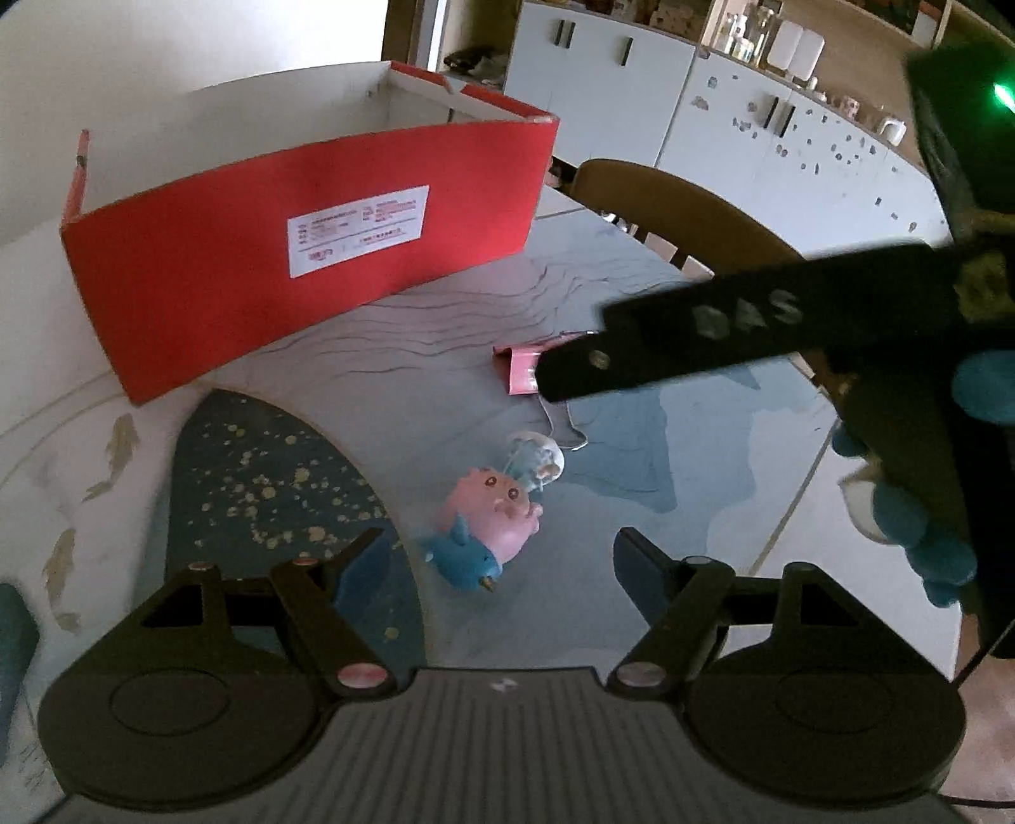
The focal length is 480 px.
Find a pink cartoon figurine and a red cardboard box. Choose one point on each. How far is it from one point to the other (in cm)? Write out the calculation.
Pink cartoon figurine: pixel (495, 504), depth ~ 16.6 cm
Red cardboard box: pixel (245, 213), depth ~ 16.9 cm
Gap across the image ~ 16.1 cm
Depth gap = 16.9 - 16.6 = 0.3 cm
Straight-line distance = sqrt(gap across the image**2 + depth gap**2) = sqrt(16.1**2 + 0.3**2) = 16.1 cm
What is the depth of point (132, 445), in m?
0.181
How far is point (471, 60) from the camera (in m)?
2.280
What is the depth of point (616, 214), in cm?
51.6
